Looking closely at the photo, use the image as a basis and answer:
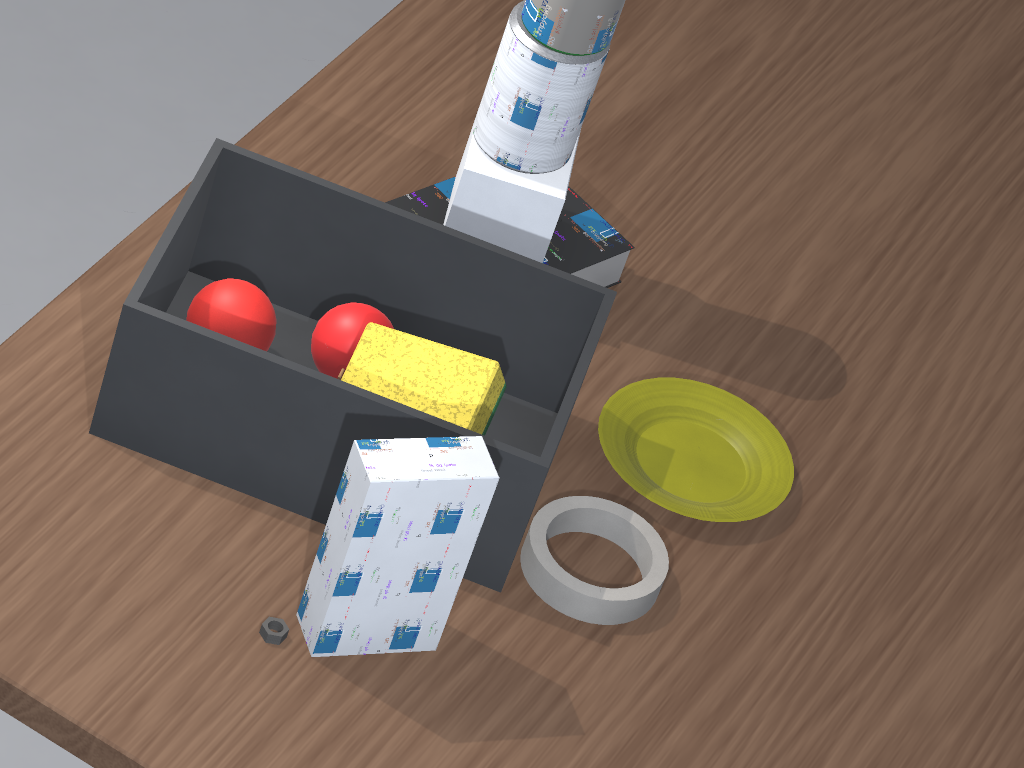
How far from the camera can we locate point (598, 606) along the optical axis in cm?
257.2

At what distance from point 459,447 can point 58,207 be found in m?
1.422

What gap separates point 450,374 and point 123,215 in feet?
4.125

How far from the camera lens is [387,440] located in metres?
2.415

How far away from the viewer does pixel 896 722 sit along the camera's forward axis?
2.591 meters

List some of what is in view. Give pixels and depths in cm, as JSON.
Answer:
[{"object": "plate", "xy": [696, 449], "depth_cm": 273.6}, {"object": "nut", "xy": [276, 626], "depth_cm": 249.6}]

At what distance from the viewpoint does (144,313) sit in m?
2.510

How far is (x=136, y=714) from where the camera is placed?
241.2cm

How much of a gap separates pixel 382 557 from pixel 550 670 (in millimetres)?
168

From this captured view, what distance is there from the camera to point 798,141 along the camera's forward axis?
10.003 ft

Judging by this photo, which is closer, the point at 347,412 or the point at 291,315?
the point at 347,412

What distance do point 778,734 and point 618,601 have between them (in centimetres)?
13.9

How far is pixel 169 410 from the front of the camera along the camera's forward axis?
255.6cm

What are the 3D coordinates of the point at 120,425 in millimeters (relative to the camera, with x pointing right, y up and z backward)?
(-265, -28, -2576)

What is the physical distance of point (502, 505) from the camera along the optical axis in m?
2.533

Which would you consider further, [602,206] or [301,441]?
[602,206]

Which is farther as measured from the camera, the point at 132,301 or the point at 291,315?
the point at 291,315

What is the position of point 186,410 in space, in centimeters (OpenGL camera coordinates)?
(-21.8, -1.8, -255.3)
